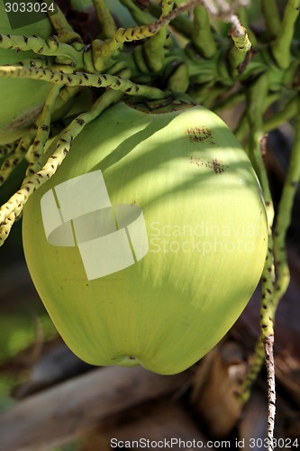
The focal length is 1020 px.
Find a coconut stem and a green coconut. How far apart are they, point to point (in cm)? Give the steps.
Coconut stem: at (42, 131), depth ≈ 86.1 cm
Green coconut: at (147, 238), depth ≈ 82.9 cm
Gap in the image plane ≈ 12.6 cm
Depth gap = 86.1 - 82.9 = 3.2 cm
Distance = sqrt(gap in the image plane^2 + depth gap^2) = sqrt(12.6^2 + 3.2^2) = 13.0 cm
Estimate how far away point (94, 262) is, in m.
0.835
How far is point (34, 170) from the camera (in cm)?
82.5
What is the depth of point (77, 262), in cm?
84.0
